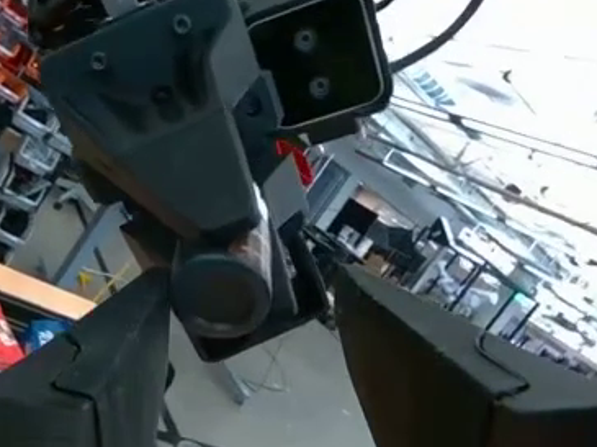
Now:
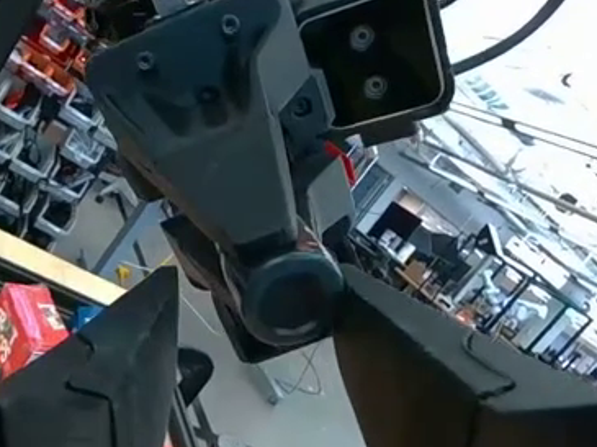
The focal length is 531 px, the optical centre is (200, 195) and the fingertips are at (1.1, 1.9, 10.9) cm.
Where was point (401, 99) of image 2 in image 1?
[344, 98]
